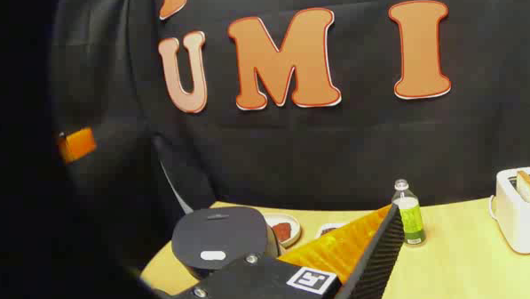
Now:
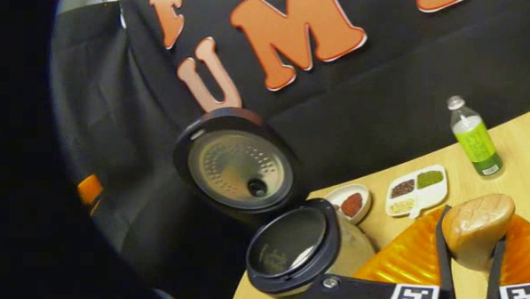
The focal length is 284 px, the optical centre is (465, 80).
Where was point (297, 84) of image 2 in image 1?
[265, 112]
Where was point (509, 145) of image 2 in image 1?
[435, 225]
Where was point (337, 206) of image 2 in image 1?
[269, 225]
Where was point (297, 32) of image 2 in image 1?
[283, 69]
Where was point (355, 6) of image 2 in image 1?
[341, 68]
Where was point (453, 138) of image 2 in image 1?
[388, 206]
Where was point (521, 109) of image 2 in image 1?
[454, 198]
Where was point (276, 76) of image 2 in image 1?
[248, 97]
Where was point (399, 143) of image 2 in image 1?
[335, 195]
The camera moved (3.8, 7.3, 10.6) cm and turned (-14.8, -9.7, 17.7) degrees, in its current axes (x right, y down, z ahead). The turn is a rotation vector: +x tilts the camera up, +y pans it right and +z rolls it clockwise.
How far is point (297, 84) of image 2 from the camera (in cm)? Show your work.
Match in image 1: (265, 112)
Lens distortion: too large to triangulate
Estimated depth ~ 71.1 cm
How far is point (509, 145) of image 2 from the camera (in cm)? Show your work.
Match in image 1: (435, 225)
Lens distortion: too large to triangulate
Estimated depth ~ 68.0 cm
